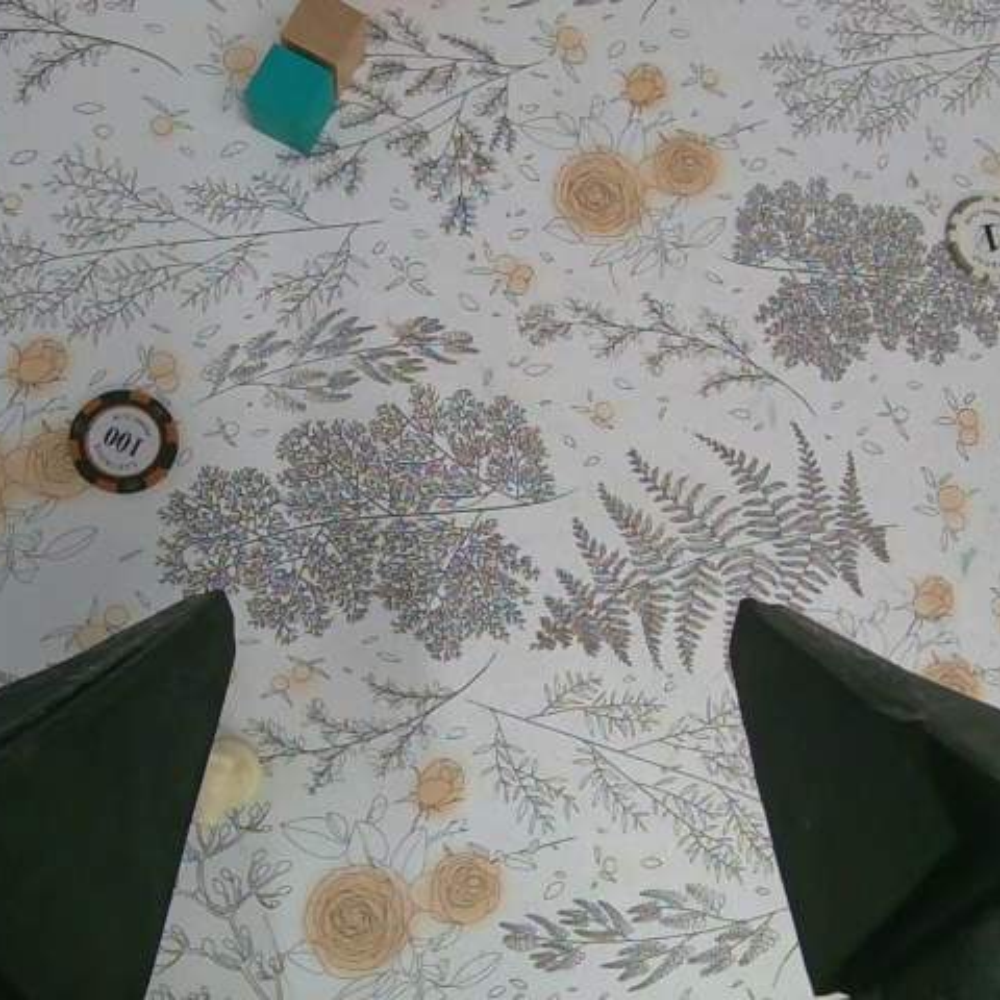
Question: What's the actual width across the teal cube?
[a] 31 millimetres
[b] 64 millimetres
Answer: a

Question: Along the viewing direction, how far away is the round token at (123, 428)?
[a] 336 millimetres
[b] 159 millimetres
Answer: a

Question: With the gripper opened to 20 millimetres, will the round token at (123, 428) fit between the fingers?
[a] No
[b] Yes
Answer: a

